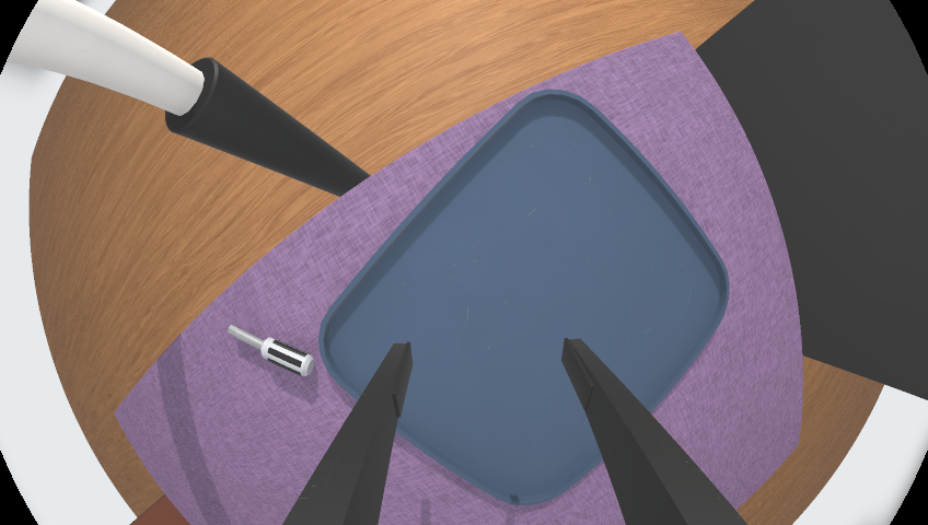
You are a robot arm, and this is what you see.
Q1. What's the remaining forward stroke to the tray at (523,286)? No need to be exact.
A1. 4 inches.

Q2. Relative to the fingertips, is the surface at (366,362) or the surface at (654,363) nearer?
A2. The surface at (366,362).

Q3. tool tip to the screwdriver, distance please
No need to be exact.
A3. 7 inches.

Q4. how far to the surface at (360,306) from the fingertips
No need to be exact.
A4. 5 inches.

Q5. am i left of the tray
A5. Yes.

